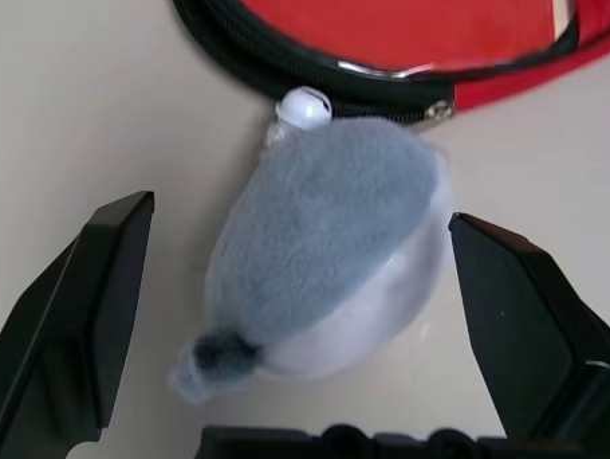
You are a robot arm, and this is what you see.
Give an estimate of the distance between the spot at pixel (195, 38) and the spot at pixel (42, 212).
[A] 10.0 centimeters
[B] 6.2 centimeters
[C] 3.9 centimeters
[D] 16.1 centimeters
A

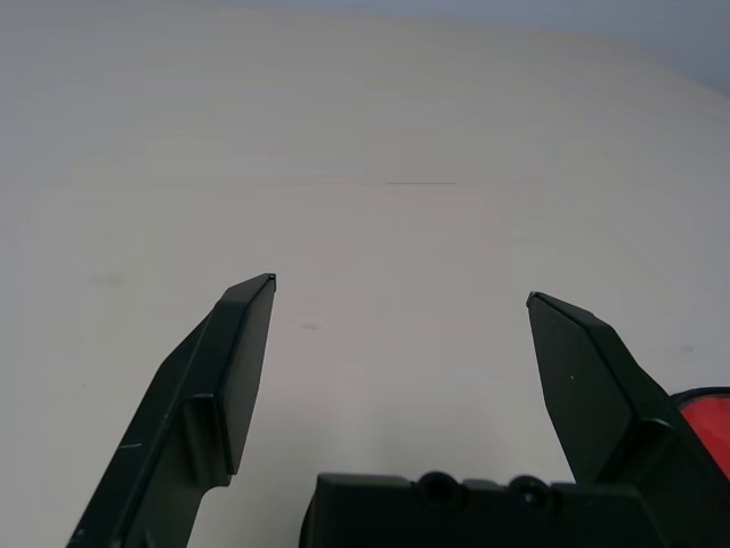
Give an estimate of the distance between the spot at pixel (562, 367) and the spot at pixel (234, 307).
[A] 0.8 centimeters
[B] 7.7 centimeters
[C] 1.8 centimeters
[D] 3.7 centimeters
B

